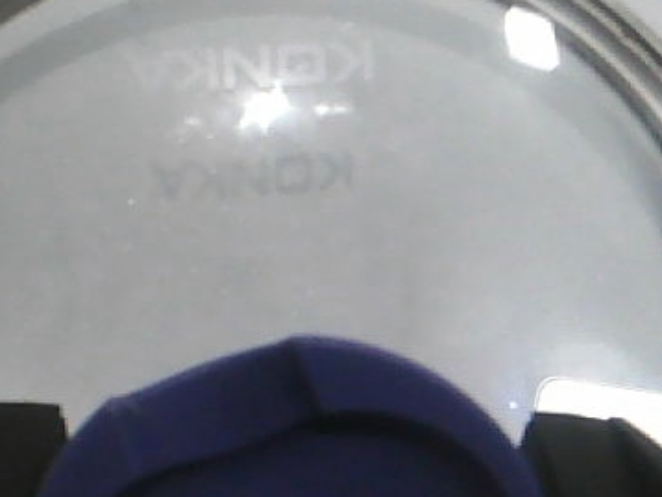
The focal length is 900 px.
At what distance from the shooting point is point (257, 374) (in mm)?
86

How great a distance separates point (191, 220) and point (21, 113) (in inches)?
1.36

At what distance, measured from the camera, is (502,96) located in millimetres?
162

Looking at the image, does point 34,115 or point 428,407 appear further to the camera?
point 34,115

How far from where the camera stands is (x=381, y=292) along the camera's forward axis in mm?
166

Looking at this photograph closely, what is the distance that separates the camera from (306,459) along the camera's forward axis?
85mm

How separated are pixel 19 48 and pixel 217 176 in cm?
4.0

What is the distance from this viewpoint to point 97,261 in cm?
16.1

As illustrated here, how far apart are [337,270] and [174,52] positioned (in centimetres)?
4.8

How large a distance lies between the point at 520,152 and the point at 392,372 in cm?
8.8

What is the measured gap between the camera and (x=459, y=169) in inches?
6.45

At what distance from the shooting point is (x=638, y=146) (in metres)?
0.165

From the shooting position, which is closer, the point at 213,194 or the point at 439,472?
the point at 439,472

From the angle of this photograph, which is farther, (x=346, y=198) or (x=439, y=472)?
(x=346, y=198)

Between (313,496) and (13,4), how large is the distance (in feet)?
0.351

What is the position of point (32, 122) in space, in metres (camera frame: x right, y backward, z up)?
(-0.052, -0.157, 0.022)

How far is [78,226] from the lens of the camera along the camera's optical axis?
0.525ft

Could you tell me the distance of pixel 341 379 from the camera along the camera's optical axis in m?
0.084

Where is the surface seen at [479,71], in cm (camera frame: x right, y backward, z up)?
(2.6, -16.2, 3.1)

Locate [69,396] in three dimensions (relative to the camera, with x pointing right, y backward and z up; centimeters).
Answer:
(-4.7, -16.3, -2.7)

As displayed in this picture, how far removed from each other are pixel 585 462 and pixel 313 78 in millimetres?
86
